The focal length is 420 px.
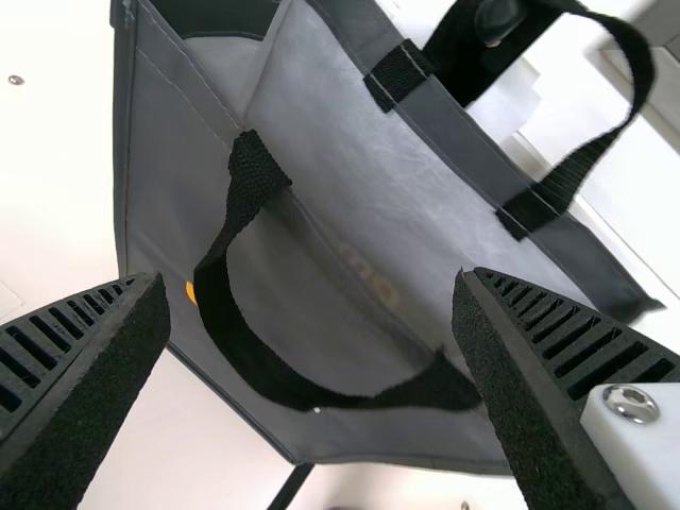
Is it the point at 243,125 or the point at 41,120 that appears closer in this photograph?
the point at 243,125

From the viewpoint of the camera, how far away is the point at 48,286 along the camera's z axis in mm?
458

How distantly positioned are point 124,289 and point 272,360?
0.172 metres

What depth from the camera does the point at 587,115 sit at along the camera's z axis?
0.361m

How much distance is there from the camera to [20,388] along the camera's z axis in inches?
2.72

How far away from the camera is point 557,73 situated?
0.352 metres

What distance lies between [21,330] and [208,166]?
0.452 ft

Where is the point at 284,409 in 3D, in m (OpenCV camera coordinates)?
(-0.054, 0.149, 0.400)

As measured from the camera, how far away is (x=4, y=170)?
48.8cm

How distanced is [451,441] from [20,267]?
476 mm

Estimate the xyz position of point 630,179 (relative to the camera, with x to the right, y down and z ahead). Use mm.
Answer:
(263, -69, 375)

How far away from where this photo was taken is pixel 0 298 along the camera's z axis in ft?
1.424

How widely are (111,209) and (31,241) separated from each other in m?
0.093

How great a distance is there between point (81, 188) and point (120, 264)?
21.2 cm

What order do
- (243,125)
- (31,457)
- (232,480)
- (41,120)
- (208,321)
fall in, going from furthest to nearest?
(41,120) → (232,480) → (208,321) → (243,125) → (31,457)

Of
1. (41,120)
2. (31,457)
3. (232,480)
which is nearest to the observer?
(31,457)

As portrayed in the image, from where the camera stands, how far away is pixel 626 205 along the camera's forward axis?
0.391 meters

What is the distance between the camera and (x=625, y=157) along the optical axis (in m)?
0.368

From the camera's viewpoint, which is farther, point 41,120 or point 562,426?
point 41,120

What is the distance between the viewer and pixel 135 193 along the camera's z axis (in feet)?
0.896

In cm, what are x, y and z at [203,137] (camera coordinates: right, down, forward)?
(-6.4, -5.4, 19.3)

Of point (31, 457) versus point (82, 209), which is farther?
point (82, 209)
